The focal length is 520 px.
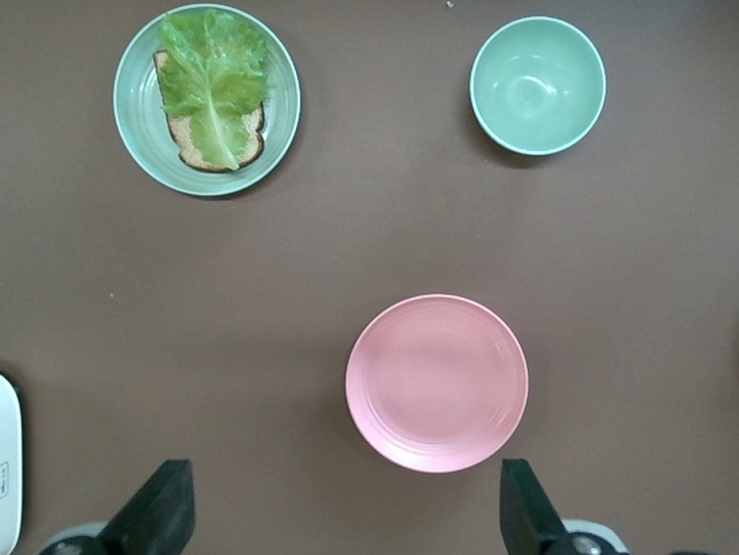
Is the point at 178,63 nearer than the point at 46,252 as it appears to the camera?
Yes

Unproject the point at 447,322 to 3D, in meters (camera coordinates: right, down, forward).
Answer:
(0.088, 0.050, 0.582)

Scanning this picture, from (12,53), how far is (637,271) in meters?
0.737

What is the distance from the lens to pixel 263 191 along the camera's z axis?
0.584 metres

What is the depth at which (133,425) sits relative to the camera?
0.611m

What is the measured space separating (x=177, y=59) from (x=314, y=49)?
145 millimetres

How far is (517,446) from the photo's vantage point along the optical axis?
0.594 m

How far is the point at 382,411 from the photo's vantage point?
1.948 ft

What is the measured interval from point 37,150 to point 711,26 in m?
0.756

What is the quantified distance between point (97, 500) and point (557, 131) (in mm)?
672

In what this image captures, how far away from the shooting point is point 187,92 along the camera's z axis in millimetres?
550

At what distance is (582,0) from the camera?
552 mm

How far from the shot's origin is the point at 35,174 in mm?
594

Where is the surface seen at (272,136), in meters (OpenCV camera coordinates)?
(-0.106, -0.154, 0.571)

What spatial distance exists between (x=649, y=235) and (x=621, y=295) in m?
0.074

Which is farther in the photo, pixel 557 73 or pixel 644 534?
pixel 644 534

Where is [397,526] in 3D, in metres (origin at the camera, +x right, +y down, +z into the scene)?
(0.033, 0.290, 0.607)

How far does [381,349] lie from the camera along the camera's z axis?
589mm

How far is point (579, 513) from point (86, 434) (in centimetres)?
58.1

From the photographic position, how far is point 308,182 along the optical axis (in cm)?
58.1
